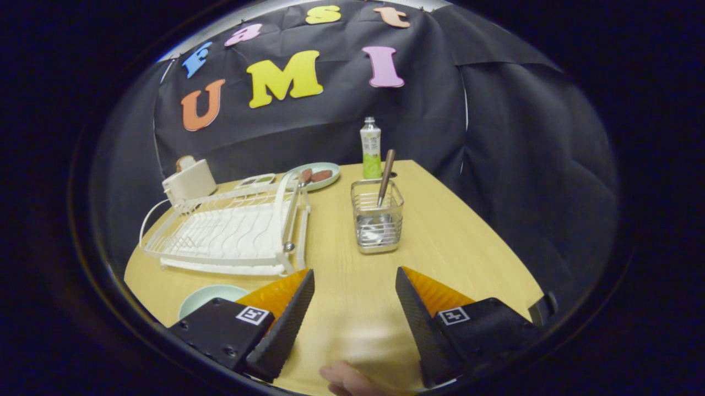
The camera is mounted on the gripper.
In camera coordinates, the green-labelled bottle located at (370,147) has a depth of 484 mm.
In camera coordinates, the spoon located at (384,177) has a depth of 281 mm.
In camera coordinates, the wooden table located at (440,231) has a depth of 309 mm.
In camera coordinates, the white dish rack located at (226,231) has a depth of 323 mm.
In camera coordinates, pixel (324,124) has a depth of 683 mm.
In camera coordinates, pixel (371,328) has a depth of 159 mm.
